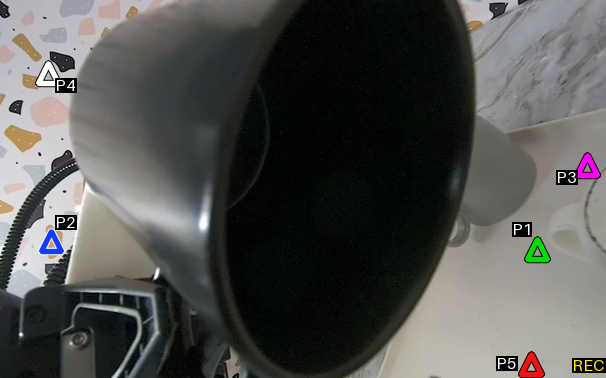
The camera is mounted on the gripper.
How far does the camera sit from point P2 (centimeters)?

64.0

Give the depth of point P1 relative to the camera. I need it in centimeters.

26.6

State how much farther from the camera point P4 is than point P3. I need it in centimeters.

37.8

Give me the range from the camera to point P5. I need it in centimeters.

22.8

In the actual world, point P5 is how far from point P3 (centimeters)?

15.3

